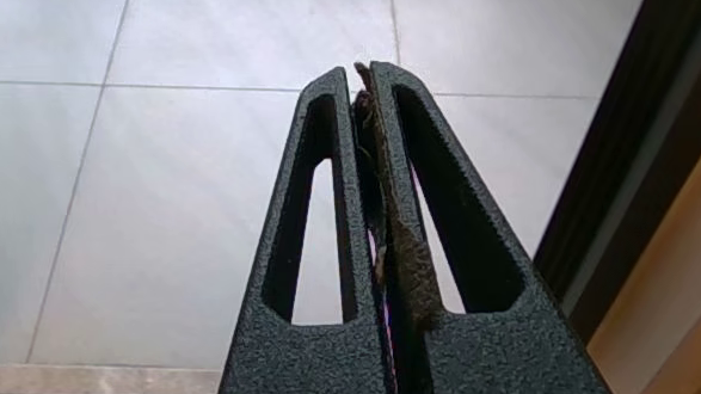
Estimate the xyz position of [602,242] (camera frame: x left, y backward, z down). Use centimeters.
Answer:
(-21.5, -68.0, 3.8)

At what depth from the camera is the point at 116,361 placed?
45.36 inches

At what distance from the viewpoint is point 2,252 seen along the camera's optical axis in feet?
4.08

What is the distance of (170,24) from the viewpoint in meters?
1.62

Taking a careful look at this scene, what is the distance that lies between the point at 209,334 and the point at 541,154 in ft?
2.33

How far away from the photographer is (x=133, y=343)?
1170 millimetres

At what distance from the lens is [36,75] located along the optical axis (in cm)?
149.5

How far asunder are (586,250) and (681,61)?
0.760 feet

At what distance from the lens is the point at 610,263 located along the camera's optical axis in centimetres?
66.3

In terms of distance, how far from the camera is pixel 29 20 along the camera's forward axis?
1.59 m

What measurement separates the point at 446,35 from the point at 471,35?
0.06 m

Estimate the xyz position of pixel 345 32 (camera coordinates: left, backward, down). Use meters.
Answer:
(0.014, -1.646, -0.359)

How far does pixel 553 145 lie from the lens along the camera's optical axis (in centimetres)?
149.3

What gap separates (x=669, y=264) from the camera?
2.021 feet

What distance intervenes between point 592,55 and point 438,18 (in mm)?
341

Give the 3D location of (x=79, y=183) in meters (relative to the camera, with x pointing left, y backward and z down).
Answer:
(0.488, -1.344, -0.025)
